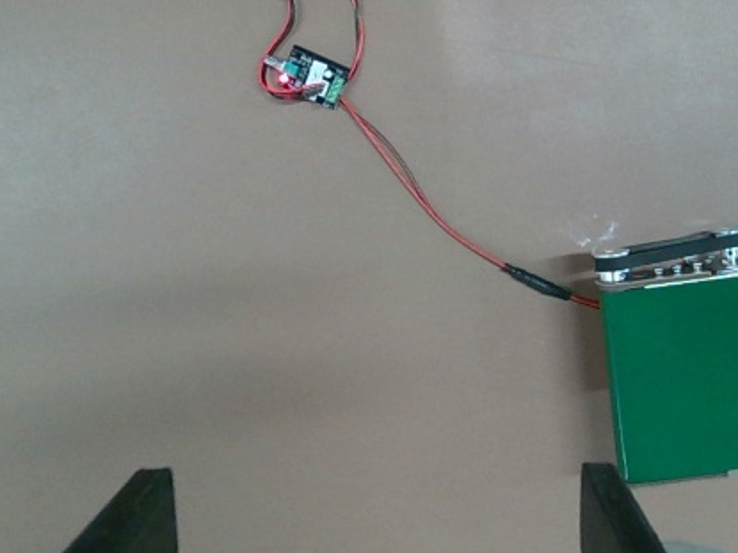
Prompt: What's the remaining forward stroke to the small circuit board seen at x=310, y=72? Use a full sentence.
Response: To be level with the small circuit board seen at x=310, y=72, the gripper must still advance 15.4 in.

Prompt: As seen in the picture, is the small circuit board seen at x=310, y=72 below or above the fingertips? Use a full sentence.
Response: In the picture, the small circuit board seen at x=310, y=72 is above the fingertips.

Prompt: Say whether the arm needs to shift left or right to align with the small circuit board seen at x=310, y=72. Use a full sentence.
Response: Measured against the claw, the small circuit board seen at x=310, y=72 lies left.

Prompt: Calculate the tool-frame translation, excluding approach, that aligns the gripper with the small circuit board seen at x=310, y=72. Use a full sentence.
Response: The alignment correction needed for the small circuit board seen at x=310, y=72 in the gripper's frame is 3.2 in to the left and 5.7 in up.

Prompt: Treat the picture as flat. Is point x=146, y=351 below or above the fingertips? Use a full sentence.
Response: Point x=146, y=351 appears above the fingertips in the picture.

